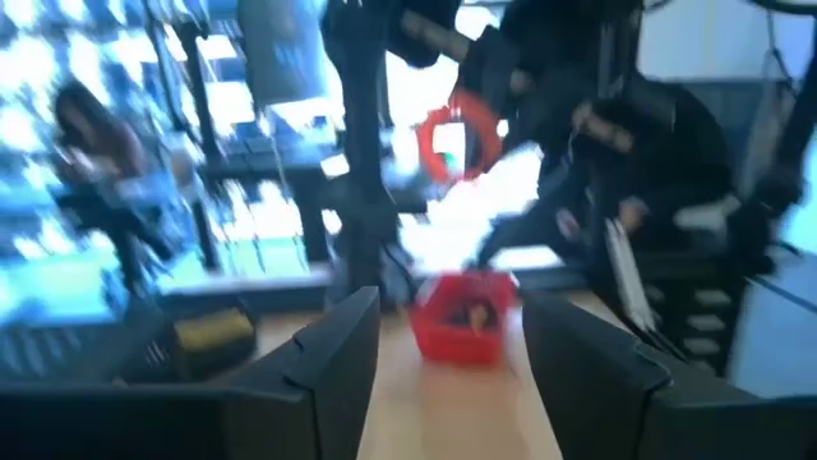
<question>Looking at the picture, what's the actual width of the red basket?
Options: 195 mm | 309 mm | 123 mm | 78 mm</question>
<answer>123 mm</answer>
